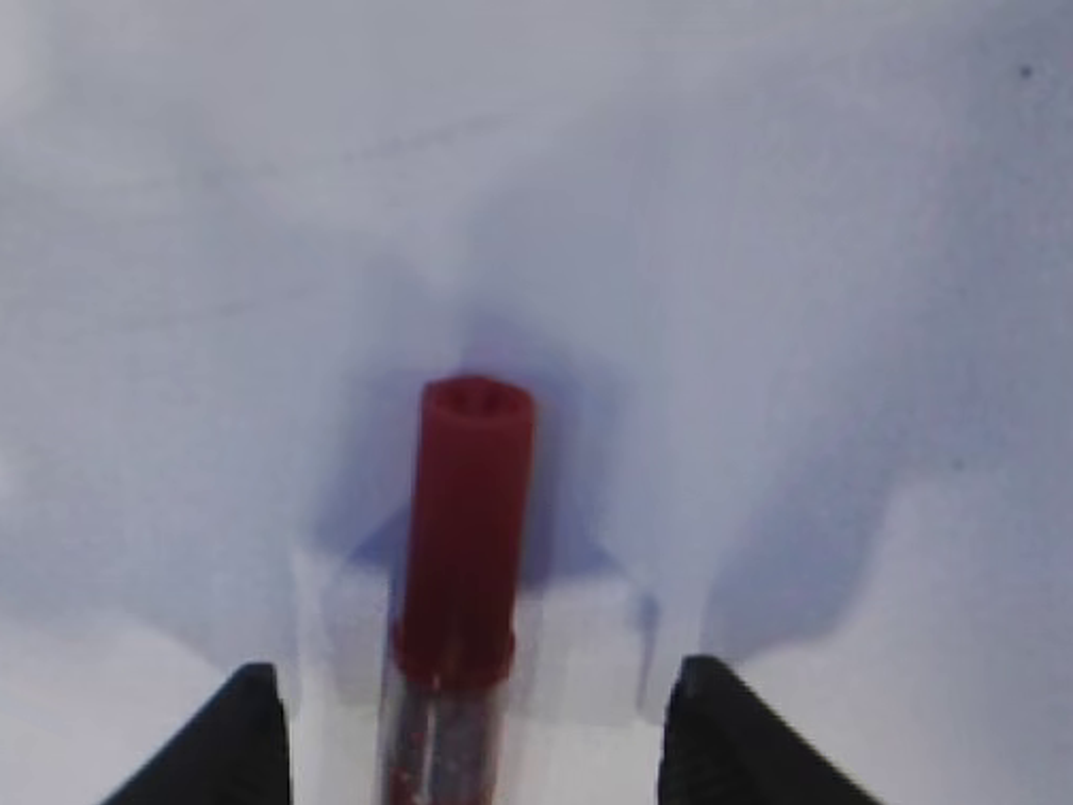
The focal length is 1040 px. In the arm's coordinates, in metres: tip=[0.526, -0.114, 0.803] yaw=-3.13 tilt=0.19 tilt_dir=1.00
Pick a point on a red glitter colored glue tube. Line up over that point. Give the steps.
Red glitter colored glue tube: pixel (450, 727)
Where the gripper would land: (469, 691)
Offset right in the image ≈ -0.001 m
Offset up in the image ≈ 0.000 m
Image right, in the arm's axes = (cos(yaw), sin(yaw)) = (cos(-3.13), sin(-3.13)) = (-1.000, -0.012)
Image up, in the arm's axes = (-sin(yaw), cos(yaw)) = (0.012, -1.000)
Move = offset right · image right + offset up · image up = -0.001 · (-1.000, -0.012) + 0.000 · (0.012, -1.000) = (0.001, 0.000) m
Target = tip + move = (0.526, -0.114) + (0.001, 0.000) = (0.527, -0.114) m
Length of the move = √(0.001² + 0.000²) = 0.001 m
Lined up before the move (within 0.02 m)? 0.001 < 0.02, so yes
